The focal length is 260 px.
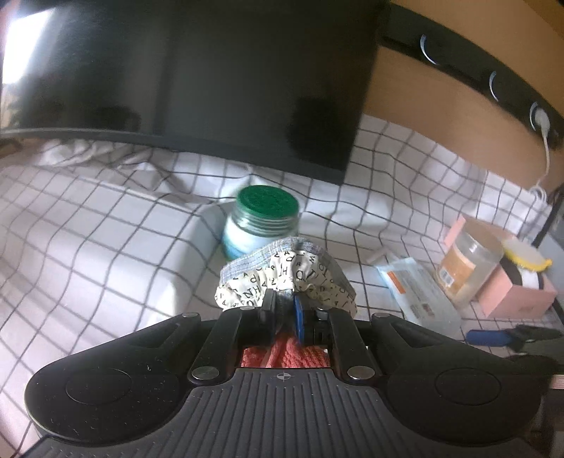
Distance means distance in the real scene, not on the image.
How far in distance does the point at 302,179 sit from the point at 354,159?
0.312 feet

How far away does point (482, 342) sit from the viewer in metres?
0.253

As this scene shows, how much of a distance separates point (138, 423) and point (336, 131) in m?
0.320

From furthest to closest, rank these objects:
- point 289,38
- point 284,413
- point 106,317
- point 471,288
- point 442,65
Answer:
point 442,65 > point 471,288 > point 289,38 > point 106,317 > point 284,413

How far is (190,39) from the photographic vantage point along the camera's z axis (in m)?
0.250

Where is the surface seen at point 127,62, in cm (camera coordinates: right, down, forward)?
(-21.9, -24.0, 26.3)

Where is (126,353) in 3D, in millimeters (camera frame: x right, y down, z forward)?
(-47, 36, 63)

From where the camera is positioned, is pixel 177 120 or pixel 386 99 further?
pixel 386 99

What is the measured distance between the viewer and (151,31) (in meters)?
0.241

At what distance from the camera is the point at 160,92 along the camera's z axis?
0.288 metres

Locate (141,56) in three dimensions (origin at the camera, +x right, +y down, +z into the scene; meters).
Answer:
(-0.194, -0.240, 0.260)

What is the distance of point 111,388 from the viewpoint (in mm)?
48

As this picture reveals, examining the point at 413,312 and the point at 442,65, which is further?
the point at 442,65

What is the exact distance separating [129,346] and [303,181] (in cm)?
38.5

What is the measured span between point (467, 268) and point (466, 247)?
0.027 metres

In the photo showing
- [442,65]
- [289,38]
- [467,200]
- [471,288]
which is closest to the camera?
[289,38]

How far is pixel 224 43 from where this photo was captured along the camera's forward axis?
0.254 m

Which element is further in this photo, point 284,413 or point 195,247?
point 195,247

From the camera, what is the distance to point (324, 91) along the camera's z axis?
0.275 metres

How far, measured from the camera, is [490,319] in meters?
0.301

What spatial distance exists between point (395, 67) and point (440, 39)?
0.348 feet

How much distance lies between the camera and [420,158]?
409 mm

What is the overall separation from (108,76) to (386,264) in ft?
1.642
